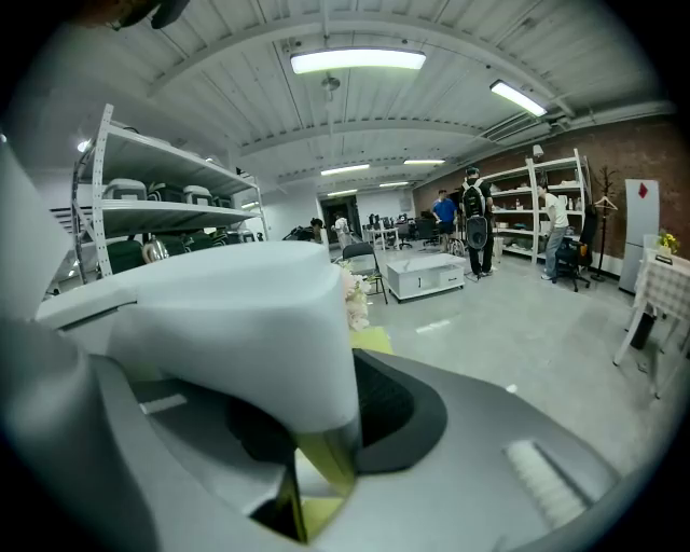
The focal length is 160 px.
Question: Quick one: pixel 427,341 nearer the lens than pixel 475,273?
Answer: yes

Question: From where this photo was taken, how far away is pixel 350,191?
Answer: 14.1 ft

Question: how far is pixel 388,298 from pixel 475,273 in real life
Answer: 5.3 ft

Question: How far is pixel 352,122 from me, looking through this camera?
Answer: 7.3 ft

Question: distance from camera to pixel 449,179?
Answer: 12.4 ft

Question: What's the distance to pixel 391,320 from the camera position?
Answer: 5.5 ft

